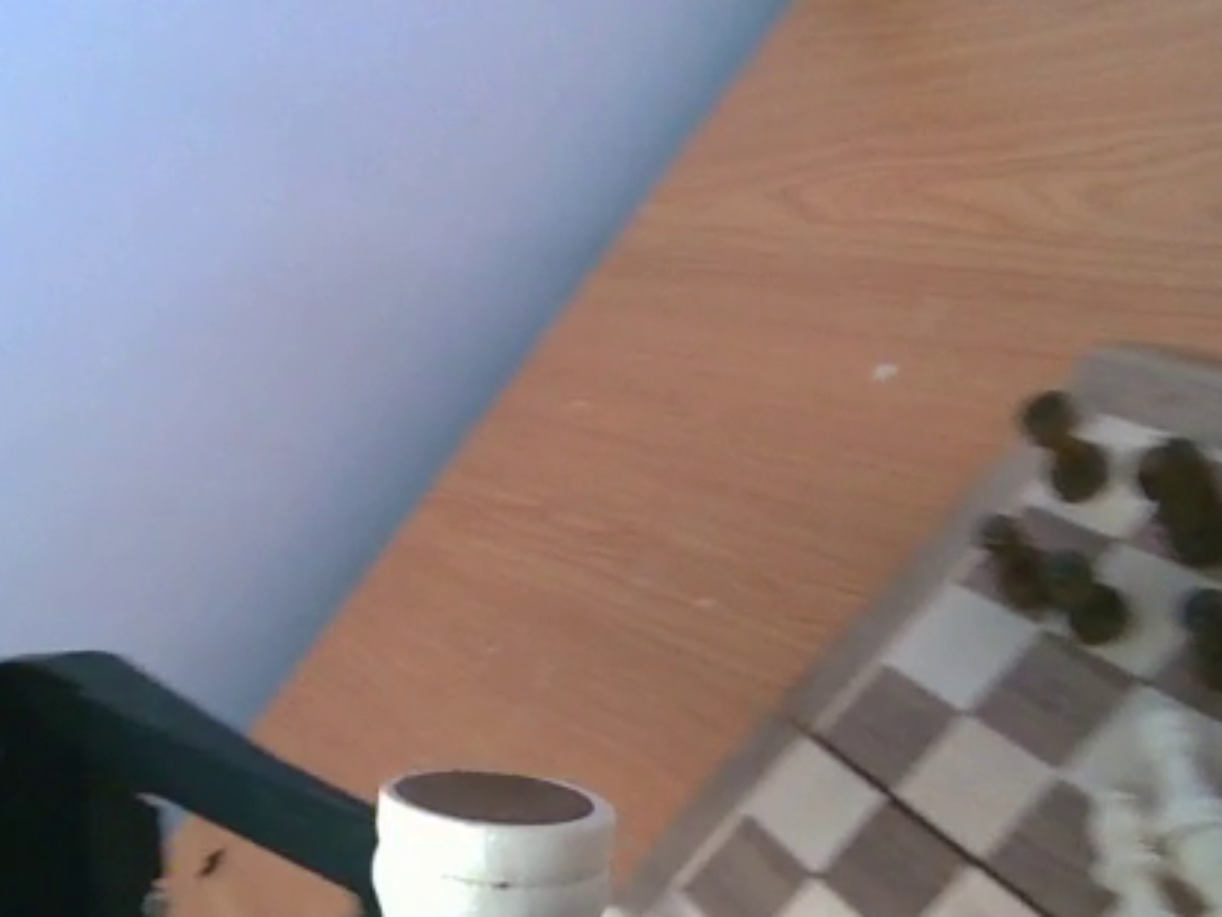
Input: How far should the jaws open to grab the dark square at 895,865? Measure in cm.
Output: 2.5 cm, roughly.
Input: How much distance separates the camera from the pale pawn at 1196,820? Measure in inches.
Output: About 9.3 in.
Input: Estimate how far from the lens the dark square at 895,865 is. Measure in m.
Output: Around 0.293 m.
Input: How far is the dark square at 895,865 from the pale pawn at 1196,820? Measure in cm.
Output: About 7.3 cm, straight-line.
